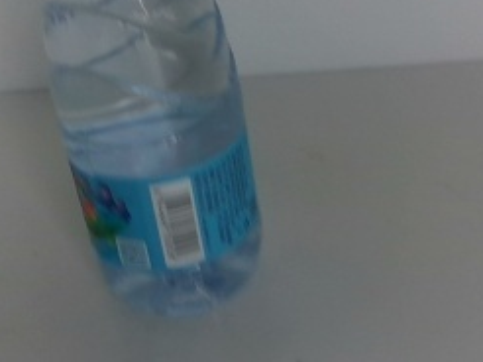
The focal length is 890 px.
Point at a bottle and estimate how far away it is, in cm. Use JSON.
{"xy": [144, 77], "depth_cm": 30.6}
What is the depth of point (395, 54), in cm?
49.8
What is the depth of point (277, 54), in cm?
50.8
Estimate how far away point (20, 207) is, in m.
0.425
